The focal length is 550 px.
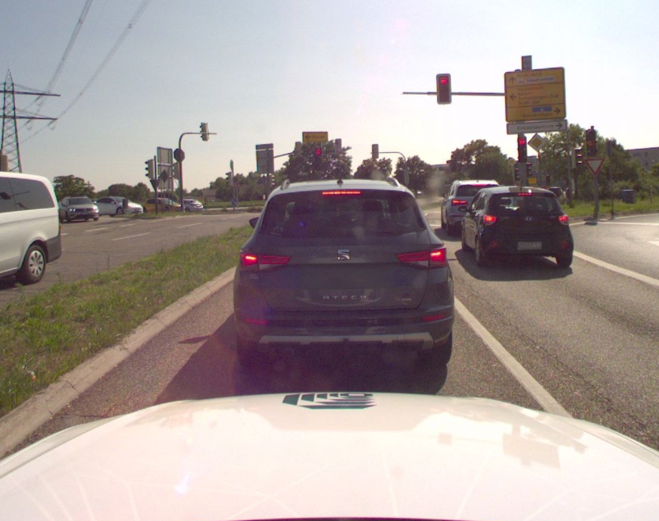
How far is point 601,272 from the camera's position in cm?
946

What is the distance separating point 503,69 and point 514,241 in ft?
54.3

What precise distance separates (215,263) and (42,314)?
4.18m

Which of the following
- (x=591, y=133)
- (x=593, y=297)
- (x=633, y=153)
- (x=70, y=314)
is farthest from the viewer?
(x=633, y=153)

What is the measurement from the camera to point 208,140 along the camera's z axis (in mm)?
40271

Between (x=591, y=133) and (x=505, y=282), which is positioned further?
(x=591, y=133)

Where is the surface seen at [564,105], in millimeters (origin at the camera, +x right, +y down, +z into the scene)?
(10065, -6572, 23187)

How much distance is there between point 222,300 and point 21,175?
4.30 metres

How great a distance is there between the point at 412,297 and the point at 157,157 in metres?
32.1

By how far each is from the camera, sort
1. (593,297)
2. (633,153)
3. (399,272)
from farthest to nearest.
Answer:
(633,153), (593,297), (399,272)

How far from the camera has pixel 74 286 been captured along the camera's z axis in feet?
24.9

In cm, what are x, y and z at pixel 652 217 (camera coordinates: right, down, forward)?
(1222, -168, 2114)

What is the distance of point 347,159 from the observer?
69671 mm

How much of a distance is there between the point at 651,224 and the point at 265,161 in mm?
38553

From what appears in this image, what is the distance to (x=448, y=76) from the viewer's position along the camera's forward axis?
2407cm

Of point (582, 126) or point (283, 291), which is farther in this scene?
point (582, 126)

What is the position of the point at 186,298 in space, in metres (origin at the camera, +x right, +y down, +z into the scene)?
(-1.88, 0.46, 7.29)

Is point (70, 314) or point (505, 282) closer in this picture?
point (70, 314)

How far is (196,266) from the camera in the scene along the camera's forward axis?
9.42 m

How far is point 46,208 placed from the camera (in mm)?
9381

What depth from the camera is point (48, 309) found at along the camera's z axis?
614 centimetres

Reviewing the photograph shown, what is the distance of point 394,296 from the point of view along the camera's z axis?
4161 mm

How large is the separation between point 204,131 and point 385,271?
38.1m
